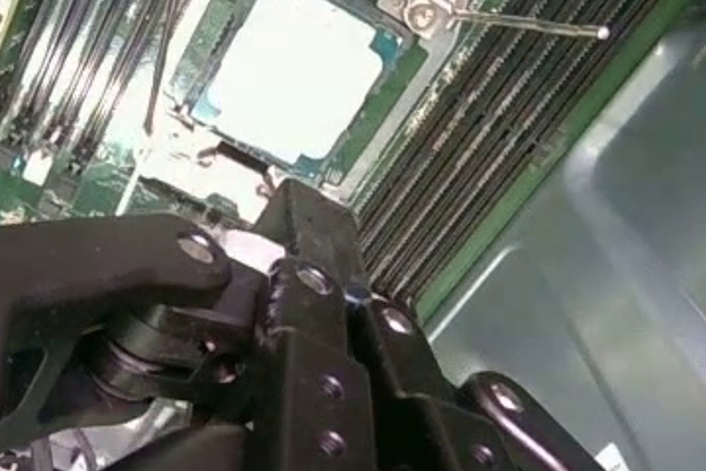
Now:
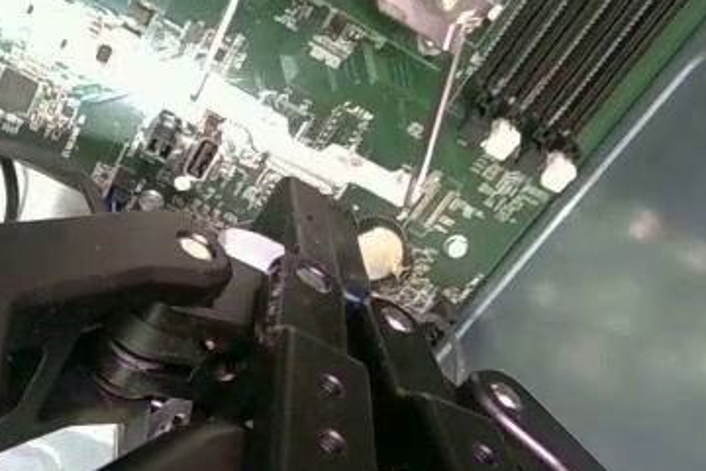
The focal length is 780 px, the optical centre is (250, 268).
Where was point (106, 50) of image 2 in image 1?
hidden
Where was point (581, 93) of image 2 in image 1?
[418, 269]
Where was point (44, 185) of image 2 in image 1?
out of view
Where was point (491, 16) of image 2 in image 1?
hidden
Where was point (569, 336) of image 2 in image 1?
out of view
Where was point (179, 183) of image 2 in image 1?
hidden
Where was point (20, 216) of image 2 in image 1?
out of view
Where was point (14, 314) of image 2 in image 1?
on the gripper
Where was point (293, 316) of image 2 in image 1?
on the gripper
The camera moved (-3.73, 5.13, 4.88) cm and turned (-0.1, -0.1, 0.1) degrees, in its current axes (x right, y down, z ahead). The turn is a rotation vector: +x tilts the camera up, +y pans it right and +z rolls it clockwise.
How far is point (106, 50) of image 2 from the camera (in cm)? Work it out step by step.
Same point in image 1: hidden, so can't triangulate
Estimated depth: about 22.7 cm
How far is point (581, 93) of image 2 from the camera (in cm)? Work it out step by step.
Same point in image 1: (418, 269)
Lens distortion: small
With the camera's turn undone = (418, 269) rotated by (0.1, 0.1, -0.1) degrees = (419, 267)
Shift in y = 267 - 93 = 174 px
Pixels from centre = 267 - 268 = -1 px
Depth = (focal length * move down - pixels from centre * move ahead) / shift = (780 * 5.13 - (-1) * 4.88) / 174 = (4001.4 - (-4.88)) / 174 = 4006.28 / 174 = 23.0 cm
